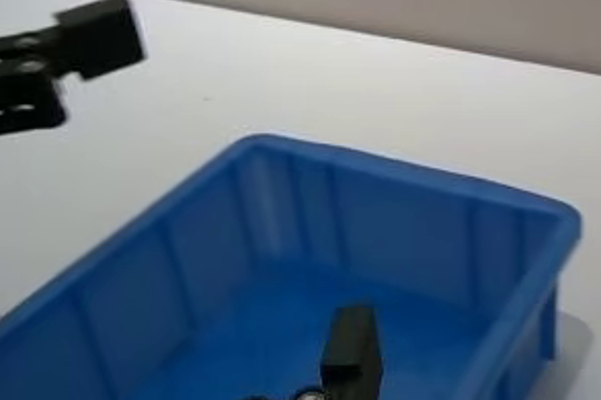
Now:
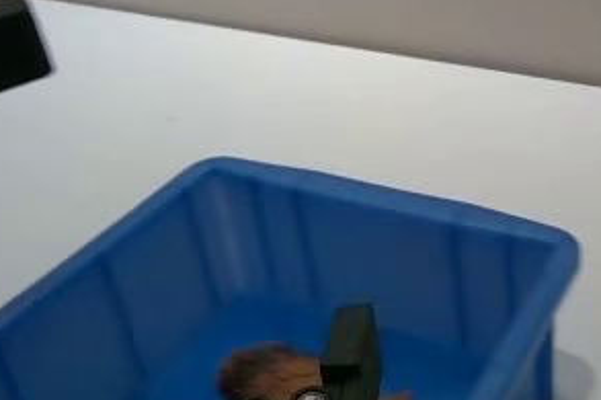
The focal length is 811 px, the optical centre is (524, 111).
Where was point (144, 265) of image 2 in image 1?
[195, 228]
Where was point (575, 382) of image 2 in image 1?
[576, 339]
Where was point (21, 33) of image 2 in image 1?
[123, 27]
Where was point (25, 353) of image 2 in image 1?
[97, 300]
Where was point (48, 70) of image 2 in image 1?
[140, 57]
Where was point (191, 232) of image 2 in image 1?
[235, 200]
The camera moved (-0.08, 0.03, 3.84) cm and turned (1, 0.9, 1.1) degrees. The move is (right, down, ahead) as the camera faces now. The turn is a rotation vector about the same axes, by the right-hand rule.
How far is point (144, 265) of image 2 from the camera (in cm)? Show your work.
In image 1: (195, 228)
Lens distortion: small
With the camera's turn undone = (195, 228) rotated by (-1, -0.9, -1.1) degrees = (182, 250)
Parallax in x = 182 − 144 = 38 px
Pixels from centre = 182 − 524 = -342 px
Depth = (focal length × move right − pixels from centre × move ahead) / parallax = (811 × (-0.08) − (-342) × 3.84) / 38 = (-64.88 − (-1313.28)) / 38 = 1248.4 / 38 = 32.9 cm
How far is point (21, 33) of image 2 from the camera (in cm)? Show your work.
In image 1: (123, 27)
Lens distortion: small
With the camera's turn undone = (123, 27) rotated by (-1, -0.9, -1.1) degrees = (106, 49)
Parallax in x = 106 − 21 = 85 px
Pixels from centre = 106 − 524 = -418 px
Depth = (focal length × move right − pixels from centre × move ahead) / parallax = (811 × (-0.08) − (-418) × 3.84) / 85 = (-64.88 − (-1605.12)) / 85 = 1540.24 / 85 = 18.1 cm
